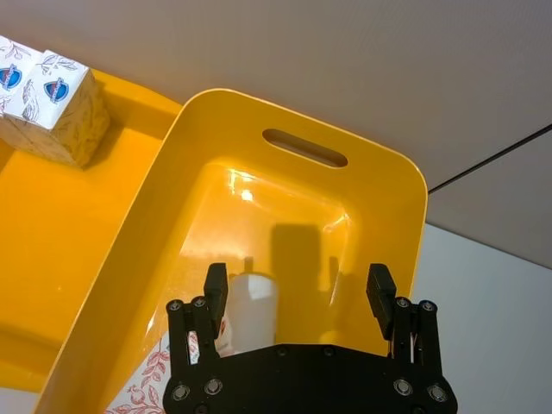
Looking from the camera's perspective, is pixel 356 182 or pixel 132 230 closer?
pixel 132 230

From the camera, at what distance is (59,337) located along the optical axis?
11.97 inches

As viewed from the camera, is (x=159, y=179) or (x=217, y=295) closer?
(x=217, y=295)

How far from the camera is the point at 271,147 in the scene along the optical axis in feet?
1.06

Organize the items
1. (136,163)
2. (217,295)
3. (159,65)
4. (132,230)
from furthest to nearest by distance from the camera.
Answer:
(136,163) > (159,65) > (132,230) > (217,295)

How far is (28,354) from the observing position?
10.74 inches

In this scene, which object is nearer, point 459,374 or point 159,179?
point 159,179

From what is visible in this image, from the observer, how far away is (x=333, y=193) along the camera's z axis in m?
0.37

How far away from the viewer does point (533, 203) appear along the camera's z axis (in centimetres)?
28.5

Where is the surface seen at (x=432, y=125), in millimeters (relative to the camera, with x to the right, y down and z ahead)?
(109, -57, 237)

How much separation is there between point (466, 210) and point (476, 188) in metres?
0.05

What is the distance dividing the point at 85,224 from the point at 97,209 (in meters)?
0.02

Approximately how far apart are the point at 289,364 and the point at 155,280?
0.24 meters

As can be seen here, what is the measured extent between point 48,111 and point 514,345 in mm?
502

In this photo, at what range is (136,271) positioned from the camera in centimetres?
27.4

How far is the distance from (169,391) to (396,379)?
0.07 m

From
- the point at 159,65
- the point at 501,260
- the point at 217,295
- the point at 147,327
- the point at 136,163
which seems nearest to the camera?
the point at 217,295

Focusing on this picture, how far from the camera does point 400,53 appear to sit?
189 millimetres

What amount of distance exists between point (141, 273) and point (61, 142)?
4.92 inches

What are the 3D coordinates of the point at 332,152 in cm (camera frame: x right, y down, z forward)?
(5.1, -5.1, 31.5)

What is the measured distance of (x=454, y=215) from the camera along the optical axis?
1.158ft

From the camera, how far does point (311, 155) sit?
32.8 centimetres

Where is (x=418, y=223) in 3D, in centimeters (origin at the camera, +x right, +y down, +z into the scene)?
(11.0, 1.3, 26.2)
